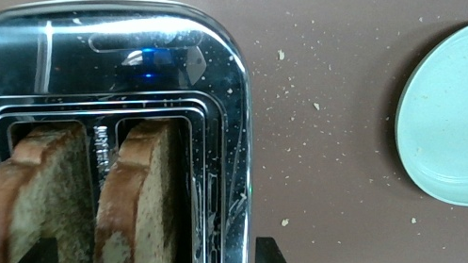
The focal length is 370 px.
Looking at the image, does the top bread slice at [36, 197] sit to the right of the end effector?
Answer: no
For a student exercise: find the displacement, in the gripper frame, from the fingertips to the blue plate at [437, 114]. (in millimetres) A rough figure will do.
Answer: 278 to the right; 38 up; 217 forward
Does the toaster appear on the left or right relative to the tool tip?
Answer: left
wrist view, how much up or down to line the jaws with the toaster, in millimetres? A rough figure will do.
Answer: 83 up
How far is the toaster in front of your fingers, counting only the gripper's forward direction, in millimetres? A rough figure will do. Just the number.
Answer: 9
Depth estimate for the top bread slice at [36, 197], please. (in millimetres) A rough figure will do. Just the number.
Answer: 161
